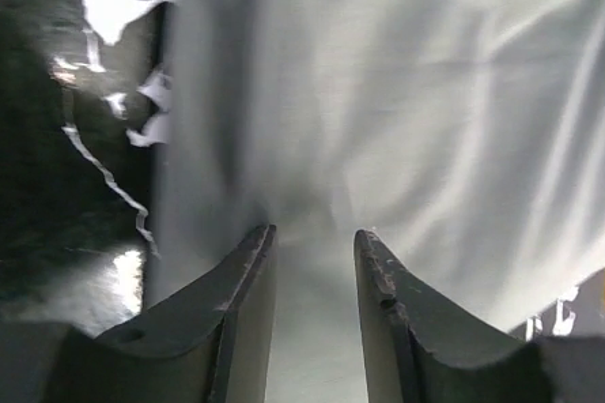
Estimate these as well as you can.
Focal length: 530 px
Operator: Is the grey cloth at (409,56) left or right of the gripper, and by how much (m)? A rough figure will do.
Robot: 0.03 m right or so.
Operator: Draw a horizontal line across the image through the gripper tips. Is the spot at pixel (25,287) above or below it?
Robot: The spot at pixel (25,287) appears below the gripper tips in the image.
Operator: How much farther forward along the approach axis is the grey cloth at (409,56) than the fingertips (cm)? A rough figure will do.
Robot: The grey cloth at (409,56): 7 cm.
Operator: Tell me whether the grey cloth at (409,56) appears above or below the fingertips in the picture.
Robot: In the picture, the grey cloth at (409,56) is above the fingertips.
